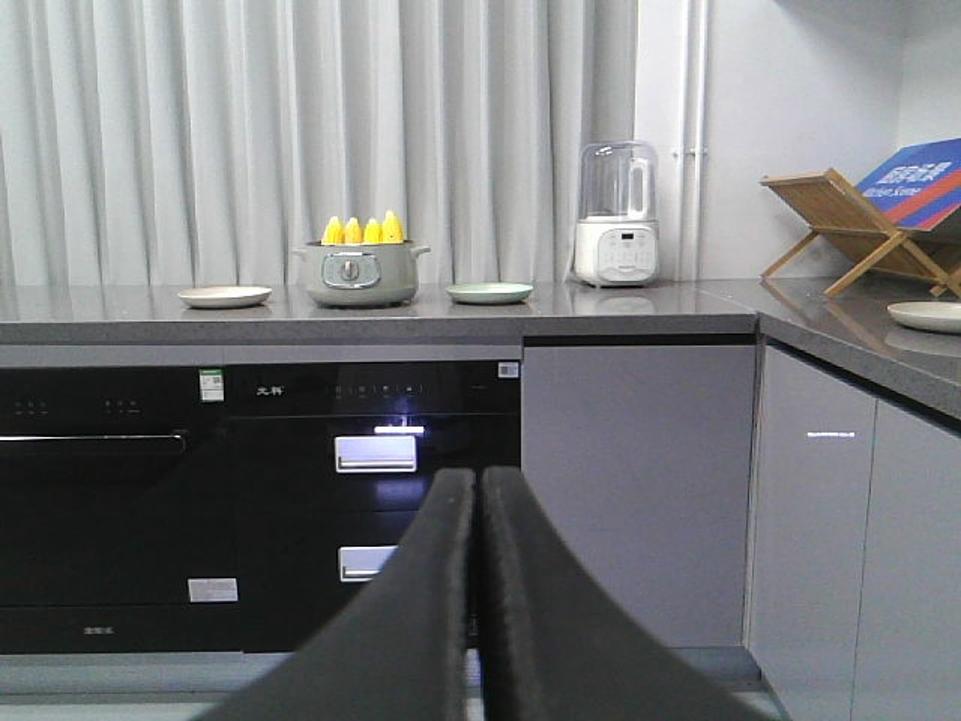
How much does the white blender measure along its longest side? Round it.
I'd put the white blender at 0.4 m.
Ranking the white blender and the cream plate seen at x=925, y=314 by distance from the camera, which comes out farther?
Looks like the white blender.
